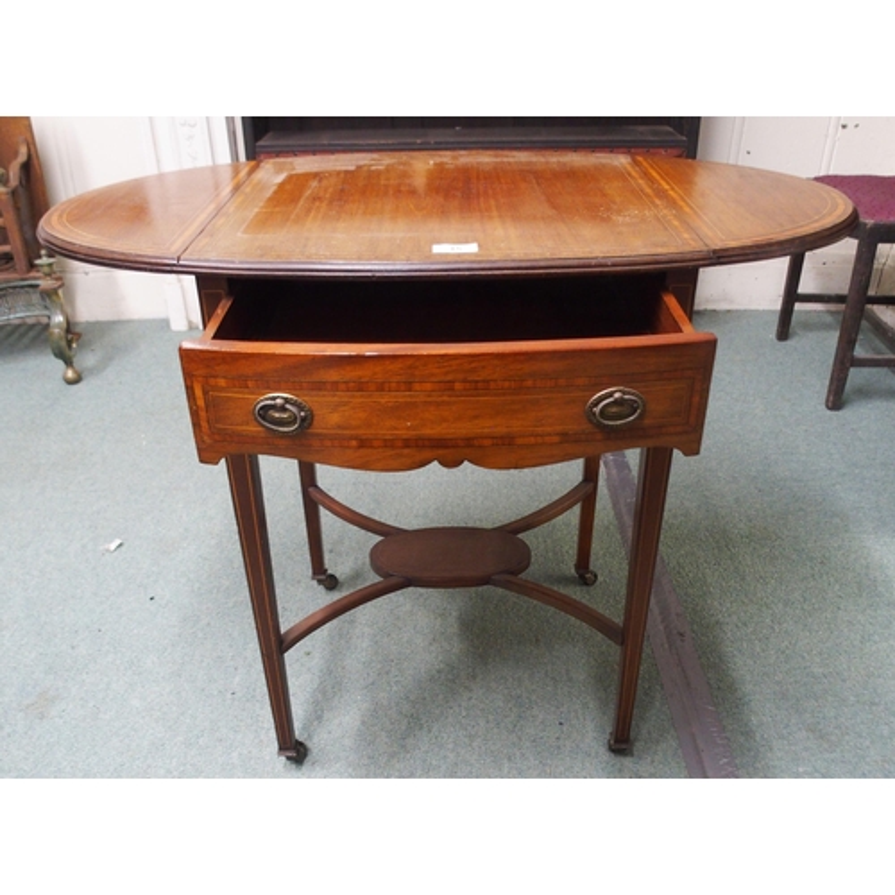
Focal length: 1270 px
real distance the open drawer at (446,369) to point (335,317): 0.38 m
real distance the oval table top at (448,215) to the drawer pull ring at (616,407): 0.33 m
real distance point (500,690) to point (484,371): 0.62 m
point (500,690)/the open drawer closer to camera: The open drawer
